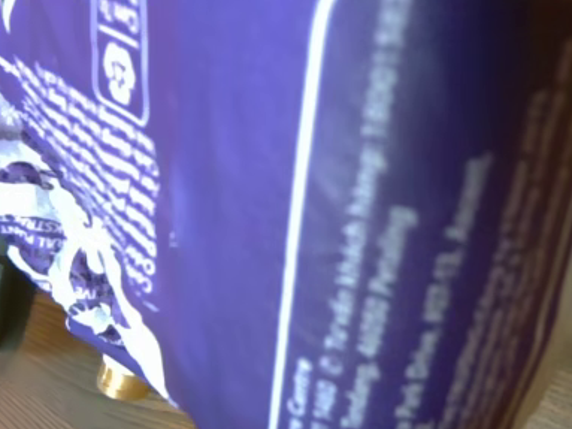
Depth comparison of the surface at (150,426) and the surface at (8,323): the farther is the surface at (8,323).
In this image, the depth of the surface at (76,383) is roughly 54.6 cm.
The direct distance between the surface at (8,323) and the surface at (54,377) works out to 10.2 cm.
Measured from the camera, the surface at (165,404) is 45.4 cm away.
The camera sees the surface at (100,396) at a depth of 51.6 cm.
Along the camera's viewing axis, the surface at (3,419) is 63.0 cm out.
